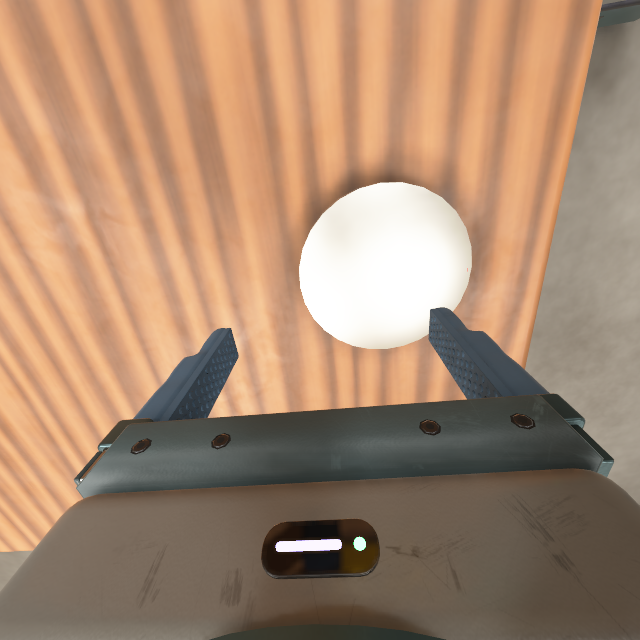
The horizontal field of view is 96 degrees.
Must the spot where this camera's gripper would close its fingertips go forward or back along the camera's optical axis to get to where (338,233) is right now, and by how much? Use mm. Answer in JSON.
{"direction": "forward", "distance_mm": 84}

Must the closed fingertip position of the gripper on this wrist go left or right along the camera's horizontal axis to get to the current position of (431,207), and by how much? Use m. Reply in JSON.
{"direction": "right", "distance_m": 0.088}

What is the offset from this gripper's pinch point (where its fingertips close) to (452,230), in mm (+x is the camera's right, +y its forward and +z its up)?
(109, 83, 85)

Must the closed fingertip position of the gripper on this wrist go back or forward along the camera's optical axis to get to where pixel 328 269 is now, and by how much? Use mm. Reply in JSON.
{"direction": "forward", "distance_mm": 97}

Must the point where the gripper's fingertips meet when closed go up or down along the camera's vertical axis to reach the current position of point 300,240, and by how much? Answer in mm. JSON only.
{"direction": "up", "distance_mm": 87}

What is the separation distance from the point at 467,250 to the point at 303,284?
0.497 feet

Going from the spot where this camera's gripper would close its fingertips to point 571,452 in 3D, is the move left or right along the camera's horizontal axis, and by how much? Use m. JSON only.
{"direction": "right", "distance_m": 0.045}

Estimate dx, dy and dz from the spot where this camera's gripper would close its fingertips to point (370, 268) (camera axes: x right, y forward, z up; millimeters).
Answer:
(40, 95, 55)

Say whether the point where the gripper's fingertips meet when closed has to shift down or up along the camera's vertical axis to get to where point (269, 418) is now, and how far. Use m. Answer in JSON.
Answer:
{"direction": "down", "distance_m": 0.018}

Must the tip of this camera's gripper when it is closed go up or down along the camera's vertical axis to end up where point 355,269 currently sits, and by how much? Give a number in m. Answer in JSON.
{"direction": "up", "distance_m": 0.054}

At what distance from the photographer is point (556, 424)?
0.063 meters

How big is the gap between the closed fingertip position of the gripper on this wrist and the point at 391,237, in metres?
0.128

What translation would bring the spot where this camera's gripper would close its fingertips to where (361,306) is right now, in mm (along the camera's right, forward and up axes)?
(34, 112, 21)

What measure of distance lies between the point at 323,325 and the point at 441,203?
0.498 ft

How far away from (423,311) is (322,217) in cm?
13.0

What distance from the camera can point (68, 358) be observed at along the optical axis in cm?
35.3

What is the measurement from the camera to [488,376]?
10.0 cm

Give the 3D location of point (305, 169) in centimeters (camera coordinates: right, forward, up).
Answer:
(-1.3, 25.8, 13.6)

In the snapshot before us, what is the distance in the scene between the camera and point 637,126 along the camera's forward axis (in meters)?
0.878

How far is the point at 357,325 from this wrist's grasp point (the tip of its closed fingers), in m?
0.125
